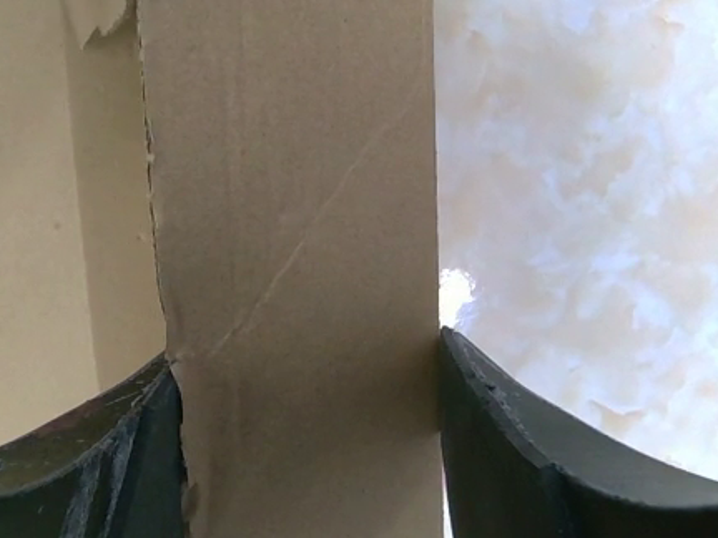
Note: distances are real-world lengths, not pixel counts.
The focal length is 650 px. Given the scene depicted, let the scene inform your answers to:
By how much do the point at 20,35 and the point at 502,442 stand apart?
279 millimetres

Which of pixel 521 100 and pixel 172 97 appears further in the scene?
pixel 521 100

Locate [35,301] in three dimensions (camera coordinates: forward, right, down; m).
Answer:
(0.293, -0.148, 0.015)

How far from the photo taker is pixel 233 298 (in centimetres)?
11.9

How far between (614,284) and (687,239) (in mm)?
40

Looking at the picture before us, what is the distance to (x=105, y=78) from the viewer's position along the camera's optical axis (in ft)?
0.920

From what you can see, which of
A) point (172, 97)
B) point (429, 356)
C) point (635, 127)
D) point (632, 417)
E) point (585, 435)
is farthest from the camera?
point (632, 417)

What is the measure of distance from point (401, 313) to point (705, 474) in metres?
0.277

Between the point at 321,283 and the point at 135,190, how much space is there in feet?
0.644

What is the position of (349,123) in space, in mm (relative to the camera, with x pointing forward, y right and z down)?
(120, -2, -27)

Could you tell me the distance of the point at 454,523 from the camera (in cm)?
11.9

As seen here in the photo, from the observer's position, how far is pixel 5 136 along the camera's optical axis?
28.3 cm

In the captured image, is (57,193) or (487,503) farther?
(57,193)

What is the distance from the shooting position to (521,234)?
0.305 m

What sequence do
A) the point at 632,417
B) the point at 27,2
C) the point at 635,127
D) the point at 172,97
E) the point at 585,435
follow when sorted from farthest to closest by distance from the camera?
1. the point at 632,417
2. the point at 635,127
3. the point at 27,2
4. the point at 172,97
5. the point at 585,435

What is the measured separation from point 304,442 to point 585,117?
0.228 m

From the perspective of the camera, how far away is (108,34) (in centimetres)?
27.8

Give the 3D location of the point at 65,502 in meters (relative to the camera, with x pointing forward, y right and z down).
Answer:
(0.063, -0.029, 0.023)

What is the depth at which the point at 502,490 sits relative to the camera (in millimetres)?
87

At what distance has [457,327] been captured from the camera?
1.021 feet

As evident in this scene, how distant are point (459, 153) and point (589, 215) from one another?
68mm

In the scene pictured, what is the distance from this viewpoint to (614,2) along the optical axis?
0.288 m
